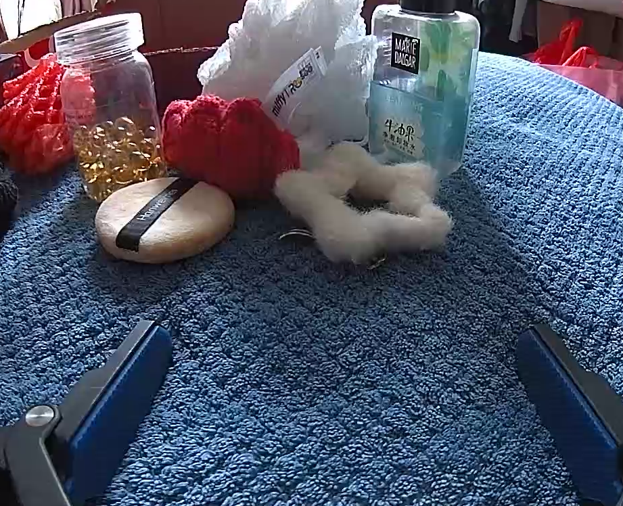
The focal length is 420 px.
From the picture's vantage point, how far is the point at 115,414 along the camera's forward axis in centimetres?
7.8

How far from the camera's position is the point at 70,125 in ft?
0.52

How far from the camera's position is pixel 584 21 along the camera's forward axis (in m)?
0.78

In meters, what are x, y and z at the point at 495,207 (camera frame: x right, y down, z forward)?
(0.078, -0.018, 0.165)

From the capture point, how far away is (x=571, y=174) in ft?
0.61

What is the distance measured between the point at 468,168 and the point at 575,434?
0.15 m

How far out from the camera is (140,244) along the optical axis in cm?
13.1

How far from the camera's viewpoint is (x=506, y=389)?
9.4 centimetres

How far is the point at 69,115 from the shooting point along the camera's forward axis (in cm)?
15.4

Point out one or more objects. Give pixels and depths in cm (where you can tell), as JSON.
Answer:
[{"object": "fluffy cream star", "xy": [372, 210]}, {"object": "white mesh sponge", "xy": [297, 47]}, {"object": "round powder puff", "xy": [165, 221], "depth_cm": 13.9}, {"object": "green lotion bottle", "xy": [423, 82], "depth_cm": 16.4}]

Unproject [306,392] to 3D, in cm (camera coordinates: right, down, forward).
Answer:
(-0.2, 3.4, 9.8)

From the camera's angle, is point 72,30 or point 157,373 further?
point 72,30

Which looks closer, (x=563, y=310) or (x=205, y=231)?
(x=563, y=310)

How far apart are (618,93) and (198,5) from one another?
2.802 feet

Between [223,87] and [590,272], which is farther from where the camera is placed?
[223,87]

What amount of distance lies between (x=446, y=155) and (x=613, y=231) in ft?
0.28

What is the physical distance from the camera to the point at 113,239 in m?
0.13

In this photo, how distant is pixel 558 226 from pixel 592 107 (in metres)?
0.23
